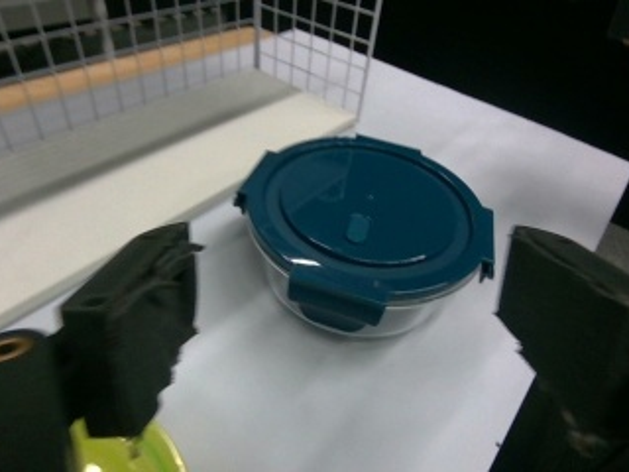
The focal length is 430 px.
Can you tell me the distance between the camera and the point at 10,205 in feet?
0.981

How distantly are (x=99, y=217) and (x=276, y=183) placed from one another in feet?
0.441

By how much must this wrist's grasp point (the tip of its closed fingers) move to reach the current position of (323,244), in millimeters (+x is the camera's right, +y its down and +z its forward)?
(-3, -3, 117)

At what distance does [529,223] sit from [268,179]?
0.798ft

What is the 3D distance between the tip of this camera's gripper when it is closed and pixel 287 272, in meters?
0.113

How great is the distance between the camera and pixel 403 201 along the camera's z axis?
0.877ft

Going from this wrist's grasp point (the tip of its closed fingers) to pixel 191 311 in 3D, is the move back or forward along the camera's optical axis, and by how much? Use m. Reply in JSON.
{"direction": "back", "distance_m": 0.022}

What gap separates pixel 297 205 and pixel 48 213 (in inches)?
7.26

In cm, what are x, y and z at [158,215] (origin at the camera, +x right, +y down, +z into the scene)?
(-11.5, -1.5, 31.2)

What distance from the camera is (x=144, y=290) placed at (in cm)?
7.2

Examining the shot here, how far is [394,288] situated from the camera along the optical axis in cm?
21.4

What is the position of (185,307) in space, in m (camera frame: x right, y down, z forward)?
(-0.027, 0.015, 0.088)

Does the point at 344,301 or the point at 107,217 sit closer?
the point at 344,301

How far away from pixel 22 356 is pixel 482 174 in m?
0.427

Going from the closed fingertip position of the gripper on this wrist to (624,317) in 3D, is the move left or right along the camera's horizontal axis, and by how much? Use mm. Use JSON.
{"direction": "right", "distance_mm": 38}

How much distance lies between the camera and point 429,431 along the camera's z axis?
0.757 feet

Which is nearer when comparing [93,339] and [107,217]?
[93,339]

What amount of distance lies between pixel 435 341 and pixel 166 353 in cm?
22.5

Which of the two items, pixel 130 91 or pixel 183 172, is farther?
pixel 130 91

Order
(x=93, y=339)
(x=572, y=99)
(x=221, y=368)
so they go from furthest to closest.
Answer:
1. (x=572, y=99)
2. (x=221, y=368)
3. (x=93, y=339)

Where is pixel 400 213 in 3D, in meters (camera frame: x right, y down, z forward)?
(0.052, -0.014, 0.259)

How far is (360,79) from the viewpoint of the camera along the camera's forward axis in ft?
1.807

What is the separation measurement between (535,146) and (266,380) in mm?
405

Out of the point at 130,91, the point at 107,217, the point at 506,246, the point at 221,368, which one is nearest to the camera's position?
the point at 221,368

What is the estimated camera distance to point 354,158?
0.974 feet

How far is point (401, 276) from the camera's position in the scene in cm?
22.1

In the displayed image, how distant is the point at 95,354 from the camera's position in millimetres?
65
